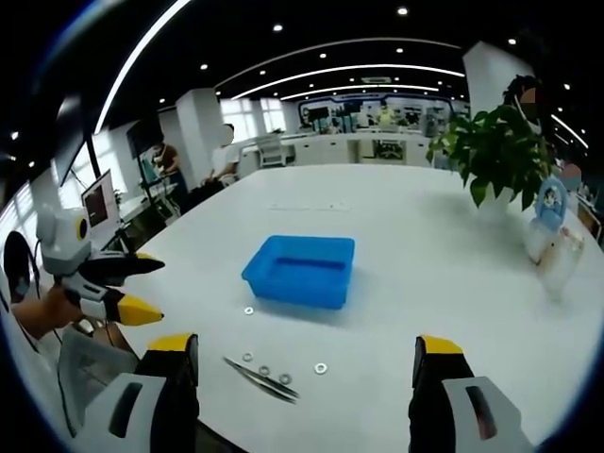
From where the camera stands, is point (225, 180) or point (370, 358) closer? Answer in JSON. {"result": "point (370, 358)"}
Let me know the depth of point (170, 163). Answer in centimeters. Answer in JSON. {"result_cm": 187.2}
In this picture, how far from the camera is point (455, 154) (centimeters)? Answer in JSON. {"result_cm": 37.6}
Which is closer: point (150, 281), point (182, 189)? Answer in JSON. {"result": "point (150, 281)"}
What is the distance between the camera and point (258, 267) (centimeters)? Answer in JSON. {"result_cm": 34.6}
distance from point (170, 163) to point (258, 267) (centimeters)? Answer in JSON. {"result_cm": 236.6}
